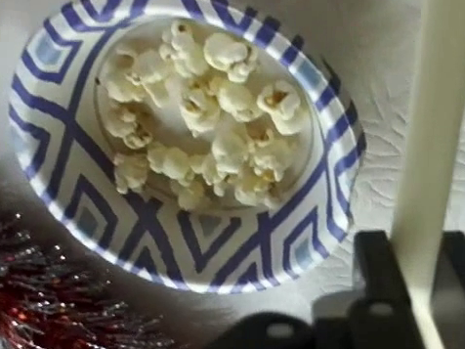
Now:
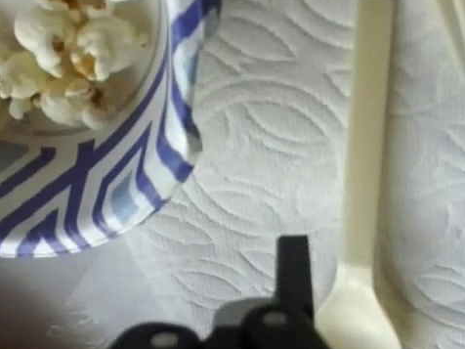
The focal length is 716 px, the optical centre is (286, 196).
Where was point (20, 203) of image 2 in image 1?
[227, 259]
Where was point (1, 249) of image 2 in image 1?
[219, 290]
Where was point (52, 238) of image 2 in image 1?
[255, 281]
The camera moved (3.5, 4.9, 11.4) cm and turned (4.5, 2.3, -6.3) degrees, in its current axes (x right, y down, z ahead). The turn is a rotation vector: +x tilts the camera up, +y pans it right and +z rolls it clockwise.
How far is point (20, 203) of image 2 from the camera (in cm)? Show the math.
Match in image 1: (227, 259)
Lens distortion: small
Without the rotation = (227, 259) rotated by (-4.5, -2.3, 6.3) degrees = (187, 308)
Parallax in x = 187 - 20 = 167 px
Pixels from centre = 187 - 286 = -99 px
Depth = (focal length * move right - pixels from centre * move ahead) / parallax = (716 * 3.5 - (-99) * 11.4) / 167 = (2506 - (-1128.6)) / 167 = 3634.6 / 167 = 21.8 cm
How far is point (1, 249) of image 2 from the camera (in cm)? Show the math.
Match in image 1: (219, 290)
Lens distortion: small
Without the rotation = (219, 290) rotated by (-4.5, -2.3, 6.3) degrees = (176, 339)
Parallax in x = 176 - 1 = 175 px
Pixels from centre = 176 - 286 = -110 px
Depth = (focal length * move right - pixels from centre * move ahead) / parallax = (716 * 3.5 - (-110) * 11.4) / 175 = (2506 - (-1254)) / 175 = 3760 / 175 = 21.5 cm
